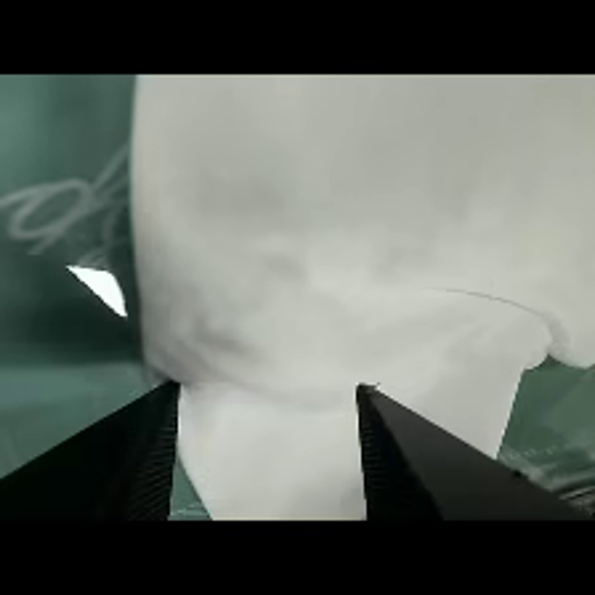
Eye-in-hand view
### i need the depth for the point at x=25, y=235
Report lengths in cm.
12.9

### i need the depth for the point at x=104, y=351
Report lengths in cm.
15.8

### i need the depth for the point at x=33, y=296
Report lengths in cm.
13.8

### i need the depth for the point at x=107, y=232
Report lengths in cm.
13.8

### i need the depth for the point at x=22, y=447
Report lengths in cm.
16.4

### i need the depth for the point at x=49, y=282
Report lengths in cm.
13.8

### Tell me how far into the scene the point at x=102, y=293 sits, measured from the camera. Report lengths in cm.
14.7

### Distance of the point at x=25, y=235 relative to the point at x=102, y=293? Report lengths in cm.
2.4

